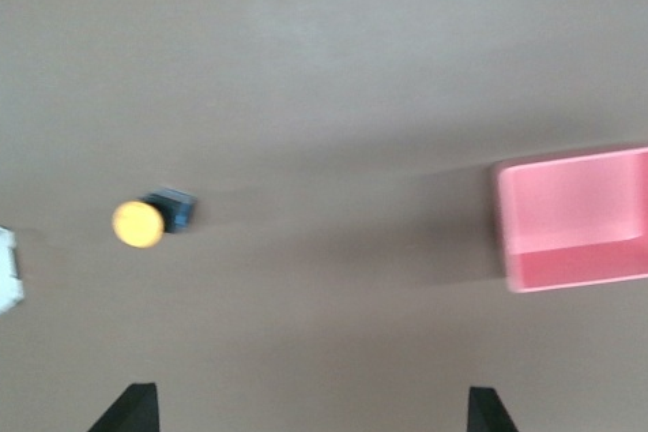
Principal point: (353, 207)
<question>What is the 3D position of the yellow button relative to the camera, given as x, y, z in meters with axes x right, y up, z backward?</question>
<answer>-0.179, -0.015, -0.440</answer>
